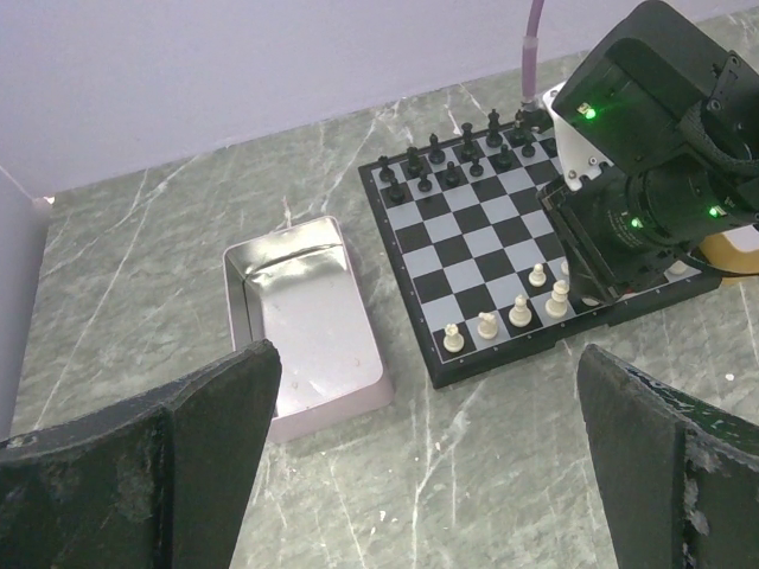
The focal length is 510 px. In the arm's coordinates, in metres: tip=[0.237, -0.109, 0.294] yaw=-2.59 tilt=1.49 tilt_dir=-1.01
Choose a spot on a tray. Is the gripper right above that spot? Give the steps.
Tray: at (293, 299)
Spot straight below the gripper: (467, 526)
Gap right in the picture ≈ -0.172 m
Gap up in the picture ≈ 0.210 m
Picture right, in the arm's axes = (cos(yaw), sin(yaw)) = (cos(-2.59), sin(-2.59)) = (-0.852, -0.524)
Picture up, in the arm's axes = (-sin(yaw), cos(yaw)) = (0.524, -0.852)
Move = gap right * picture right + gap up * picture up = -0.172 * (-0.852, -0.524) + 0.210 * (0.524, -0.852) = (0.257, -0.089) m
New position = tip + move = (0.237, -0.109) + (0.257, -0.089) = (0.494, -0.198) m
Length of the move = sqrt(0.257^2 + (-0.089)^2) = 0.272 m
Lined up (within 0.02 m)? 0.272 >= 0.02, so no
